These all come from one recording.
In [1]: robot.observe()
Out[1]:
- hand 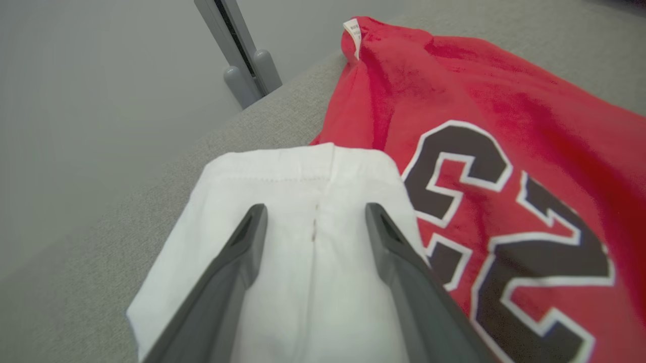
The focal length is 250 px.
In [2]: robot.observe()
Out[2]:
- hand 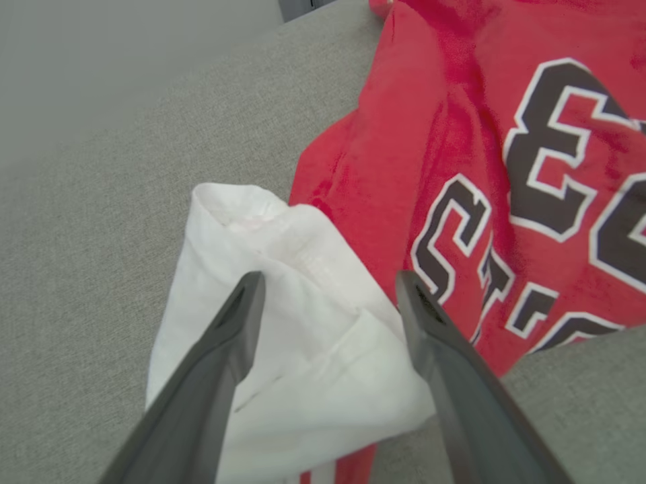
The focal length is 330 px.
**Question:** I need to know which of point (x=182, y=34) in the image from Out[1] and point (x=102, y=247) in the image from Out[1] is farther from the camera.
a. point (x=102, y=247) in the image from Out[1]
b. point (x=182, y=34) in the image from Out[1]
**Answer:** b

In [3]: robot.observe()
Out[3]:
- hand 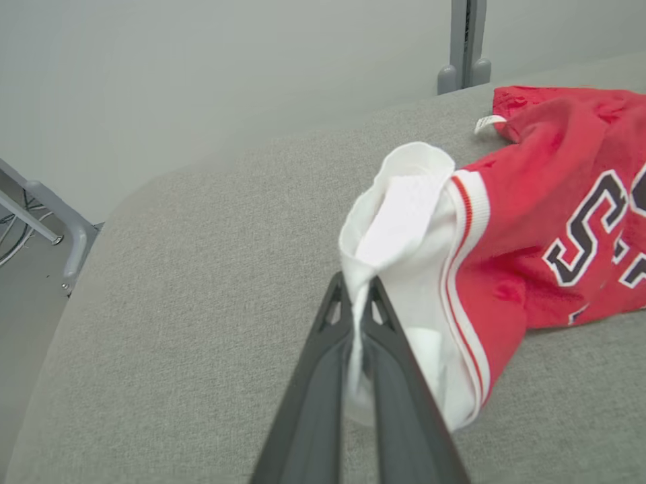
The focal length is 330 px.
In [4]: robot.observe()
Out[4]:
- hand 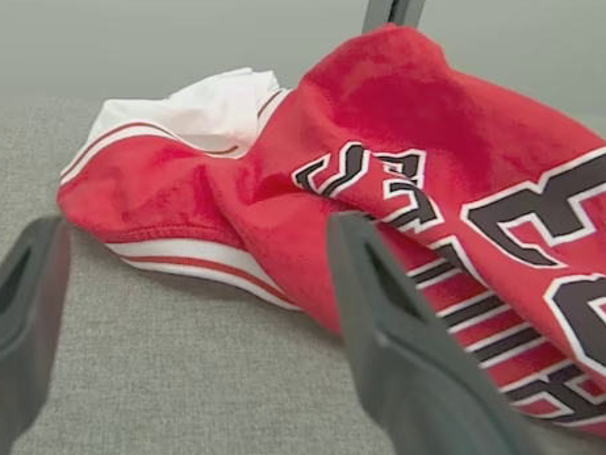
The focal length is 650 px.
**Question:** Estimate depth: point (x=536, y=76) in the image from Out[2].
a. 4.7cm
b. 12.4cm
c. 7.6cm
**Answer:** b

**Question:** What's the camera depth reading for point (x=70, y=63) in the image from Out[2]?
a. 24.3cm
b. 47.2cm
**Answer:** b

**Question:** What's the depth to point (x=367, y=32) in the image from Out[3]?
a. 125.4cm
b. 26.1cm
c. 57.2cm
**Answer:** c

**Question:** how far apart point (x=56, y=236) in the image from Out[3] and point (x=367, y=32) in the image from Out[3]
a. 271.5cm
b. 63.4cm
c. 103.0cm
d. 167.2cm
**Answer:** c

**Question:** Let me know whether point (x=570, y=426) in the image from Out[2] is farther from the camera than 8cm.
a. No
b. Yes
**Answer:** b

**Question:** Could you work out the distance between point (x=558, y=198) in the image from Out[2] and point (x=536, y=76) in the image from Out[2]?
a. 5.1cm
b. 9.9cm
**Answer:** a

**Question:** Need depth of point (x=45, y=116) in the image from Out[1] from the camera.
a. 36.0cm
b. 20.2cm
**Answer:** a

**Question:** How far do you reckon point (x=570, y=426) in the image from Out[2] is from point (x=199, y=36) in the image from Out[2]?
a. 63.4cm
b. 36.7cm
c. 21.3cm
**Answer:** a

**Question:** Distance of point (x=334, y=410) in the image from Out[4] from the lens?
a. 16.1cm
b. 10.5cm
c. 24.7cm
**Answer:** c

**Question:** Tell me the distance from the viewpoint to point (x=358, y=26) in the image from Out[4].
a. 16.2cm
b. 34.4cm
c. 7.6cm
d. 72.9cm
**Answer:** d

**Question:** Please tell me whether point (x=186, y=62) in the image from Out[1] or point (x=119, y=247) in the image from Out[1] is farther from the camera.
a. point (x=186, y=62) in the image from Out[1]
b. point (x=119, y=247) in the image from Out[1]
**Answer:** a

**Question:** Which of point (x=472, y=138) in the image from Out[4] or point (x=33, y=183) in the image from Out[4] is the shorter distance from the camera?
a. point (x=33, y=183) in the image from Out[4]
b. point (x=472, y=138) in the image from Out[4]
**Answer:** b

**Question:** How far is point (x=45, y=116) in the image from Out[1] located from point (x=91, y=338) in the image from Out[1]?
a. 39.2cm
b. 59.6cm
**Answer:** a

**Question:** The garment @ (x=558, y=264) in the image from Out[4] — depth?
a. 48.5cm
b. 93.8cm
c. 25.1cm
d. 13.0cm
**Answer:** c

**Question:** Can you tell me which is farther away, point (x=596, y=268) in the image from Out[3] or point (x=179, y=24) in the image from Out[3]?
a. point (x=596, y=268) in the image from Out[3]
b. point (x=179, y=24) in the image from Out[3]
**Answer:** b

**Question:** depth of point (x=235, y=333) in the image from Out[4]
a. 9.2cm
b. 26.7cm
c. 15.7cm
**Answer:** b

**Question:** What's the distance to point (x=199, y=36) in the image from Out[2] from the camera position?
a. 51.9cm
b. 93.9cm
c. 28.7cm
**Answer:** a

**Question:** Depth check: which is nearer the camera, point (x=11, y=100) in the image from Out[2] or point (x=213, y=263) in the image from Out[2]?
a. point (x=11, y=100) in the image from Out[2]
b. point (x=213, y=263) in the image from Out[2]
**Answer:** b

